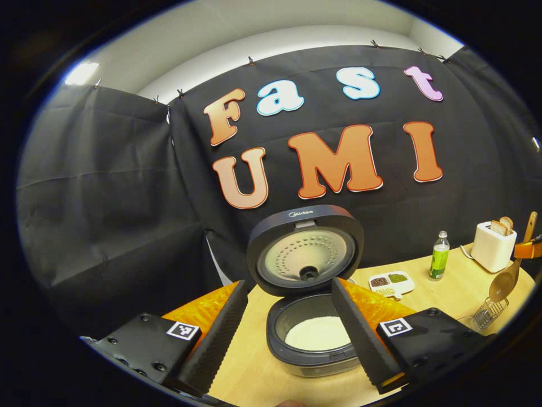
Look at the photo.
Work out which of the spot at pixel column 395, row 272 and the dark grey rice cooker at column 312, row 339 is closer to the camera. The dark grey rice cooker at column 312, row 339
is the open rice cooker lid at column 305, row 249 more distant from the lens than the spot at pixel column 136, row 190 No
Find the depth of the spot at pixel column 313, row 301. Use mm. Approx. 360 mm
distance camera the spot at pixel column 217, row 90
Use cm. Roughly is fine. Approx. 87 cm
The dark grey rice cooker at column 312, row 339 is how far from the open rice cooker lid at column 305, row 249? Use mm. Approx. 254 mm
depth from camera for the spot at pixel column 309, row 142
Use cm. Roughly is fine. Approx. 71 cm
